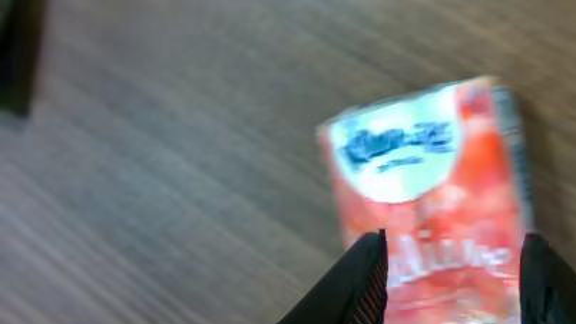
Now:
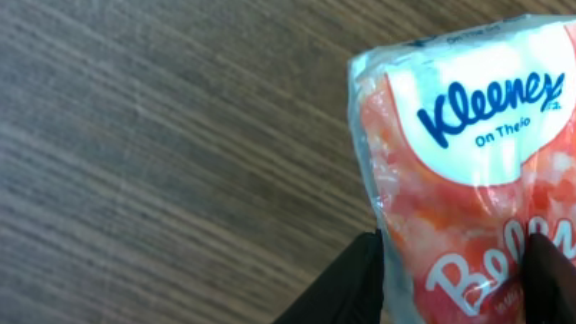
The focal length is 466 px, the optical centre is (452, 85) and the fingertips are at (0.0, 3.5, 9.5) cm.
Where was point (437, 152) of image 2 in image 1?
[353, 176]
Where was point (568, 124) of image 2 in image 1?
[454, 160]
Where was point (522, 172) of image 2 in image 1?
[419, 196]
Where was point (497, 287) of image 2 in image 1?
[404, 286]
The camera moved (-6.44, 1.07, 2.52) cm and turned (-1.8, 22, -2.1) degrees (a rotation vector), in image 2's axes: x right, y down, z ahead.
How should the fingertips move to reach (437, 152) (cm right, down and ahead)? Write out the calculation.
In image 1: (353, 176)
Lens distortion: small
With the camera's turn undone = (353, 176) rotated by (1.8, -22, 2.1) degrees = (135, 168)
Shift in x = 135 − 437 = -302 px
Pixels from centre = 135 − 452 = -317 px
Depth = (focal length × move right − pixels from centre × move ahead) ÷ shift = (466 × (-6.44) − (-317) × 2.52) ÷ (-302) = (-3001.04 − (-798.84)) ÷ (-302) = -2202.2 ÷ (-302) = 7.3 cm
Right of the camera = (x − centre x) × depth ÷ focal length = (437 − 452) × 7.3 ÷ 466 = -0.2 cm
Down from the camera = (y − centre y) × depth ÷ focal length = (152 − 85) × 7.3 ÷ 466 = 1.0 cm
Offset = (right, down, depth) − fingertips = (-0.2, 1.0, 7.3) − (0.0, 3.5, 9.5) = (-0.2, -2.5, -2.2) cm
Would closing now pinch that exact spot? no
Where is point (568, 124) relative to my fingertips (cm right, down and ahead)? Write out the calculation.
In image 1: (454, 160)
Lens distortion: small
With the camera's turn undone = (454, 160) rotated by (1.8, -22, 2.1) degrees = (264, 147)
Shift in x = 264 − 568 = -304 px
Pixels from centre = 264 − 452 = -188 px
Depth = (focal length × move right − pixels from centre × move ahead) ÷ shift = (466 × (-6.44) − (-188) × 2.52) ÷ (-304) = (-3001.04 − (-473.76)) ÷ (-304) = -2527.28 ÷ (-304) = 8.3 cm
Right of the camera = (x − centre x) × depth ÷ focal length = (568 − 452) × 8.3 ÷ 466 = 2.1 cm
Down from the camera = (y − centre y) × depth ÷ focal length = (124 − 85) × 8.3 ÷ 466 = 0.7 cm
Offset = (right, down, depth) − fingertips = (2.1, 0.7, 8.3) − (0.0, 3.5, 9.5) = (2.1, -2.8, -1.2) cm
Would closing now pinch that exact spot? no
